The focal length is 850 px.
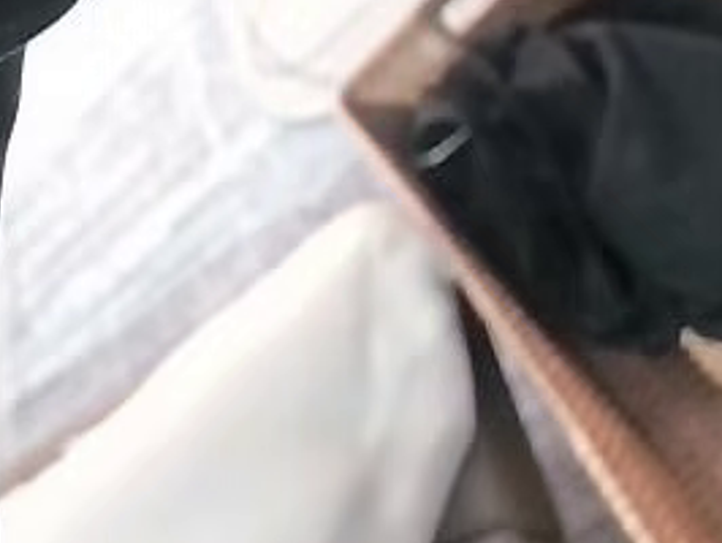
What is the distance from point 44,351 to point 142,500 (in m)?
0.80

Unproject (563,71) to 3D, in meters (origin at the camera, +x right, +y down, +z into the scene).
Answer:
(0.118, -0.119, 0.520)

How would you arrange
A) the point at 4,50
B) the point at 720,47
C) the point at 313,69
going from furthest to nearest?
the point at 313,69, the point at 720,47, the point at 4,50

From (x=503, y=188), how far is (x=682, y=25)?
6.75 inches

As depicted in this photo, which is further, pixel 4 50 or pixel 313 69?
pixel 313 69

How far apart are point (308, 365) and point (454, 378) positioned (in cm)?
8.4

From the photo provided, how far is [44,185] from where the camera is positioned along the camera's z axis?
1303 mm

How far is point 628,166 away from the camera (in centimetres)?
47.8

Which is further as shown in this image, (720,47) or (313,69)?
(313,69)

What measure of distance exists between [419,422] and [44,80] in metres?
1.15

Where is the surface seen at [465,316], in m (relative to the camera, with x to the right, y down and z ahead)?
(0.062, 0.026, 0.539)

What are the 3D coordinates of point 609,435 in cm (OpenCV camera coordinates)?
(12.0, 7.9, 45.9)

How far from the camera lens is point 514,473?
0.51 m

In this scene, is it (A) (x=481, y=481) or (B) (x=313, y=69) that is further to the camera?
(B) (x=313, y=69)

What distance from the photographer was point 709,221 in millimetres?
462

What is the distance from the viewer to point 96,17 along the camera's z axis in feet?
4.36

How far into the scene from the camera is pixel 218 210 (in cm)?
100.7

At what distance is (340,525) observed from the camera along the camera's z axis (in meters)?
0.45

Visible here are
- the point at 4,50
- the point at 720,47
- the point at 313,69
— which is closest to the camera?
the point at 4,50

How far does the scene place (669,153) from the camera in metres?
0.47

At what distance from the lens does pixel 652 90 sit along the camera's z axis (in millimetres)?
489

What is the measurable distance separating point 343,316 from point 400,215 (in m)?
0.10

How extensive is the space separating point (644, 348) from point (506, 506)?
117 millimetres
